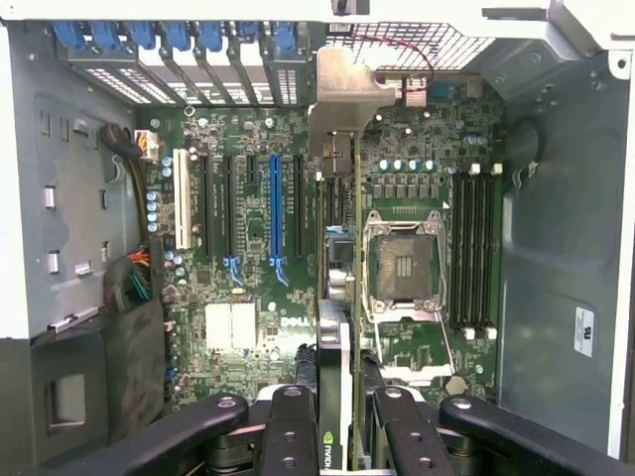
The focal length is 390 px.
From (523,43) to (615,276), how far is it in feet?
0.490

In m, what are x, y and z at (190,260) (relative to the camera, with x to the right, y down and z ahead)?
(-0.113, 0.016, 0.351)

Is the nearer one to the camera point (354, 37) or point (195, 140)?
point (354, 37)

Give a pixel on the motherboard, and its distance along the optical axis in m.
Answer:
[239,326], 0.354 m

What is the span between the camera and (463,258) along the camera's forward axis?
35.8cm

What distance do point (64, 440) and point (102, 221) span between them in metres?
0.146

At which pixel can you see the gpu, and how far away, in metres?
(334, 362), 0.128 metres

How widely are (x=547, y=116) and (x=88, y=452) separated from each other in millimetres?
387

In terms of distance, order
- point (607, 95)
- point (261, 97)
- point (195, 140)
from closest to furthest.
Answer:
point (607, 95) < point (261, 97) < point (195, 140)

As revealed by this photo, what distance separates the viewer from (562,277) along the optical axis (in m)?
0.275

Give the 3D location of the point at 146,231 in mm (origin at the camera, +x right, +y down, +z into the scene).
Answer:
(-151, -10, 346)

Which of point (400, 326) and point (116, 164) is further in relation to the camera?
point (400, 326)

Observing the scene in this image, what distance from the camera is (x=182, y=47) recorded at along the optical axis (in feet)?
0.744

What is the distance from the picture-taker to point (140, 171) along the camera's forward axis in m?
0.335

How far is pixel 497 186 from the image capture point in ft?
1.161

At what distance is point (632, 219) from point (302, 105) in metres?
0.250

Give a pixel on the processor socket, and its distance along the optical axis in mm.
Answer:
(402, 264), 357 mm

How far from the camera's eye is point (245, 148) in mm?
346

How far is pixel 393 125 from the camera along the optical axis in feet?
1.141

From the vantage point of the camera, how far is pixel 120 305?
283 millimetres
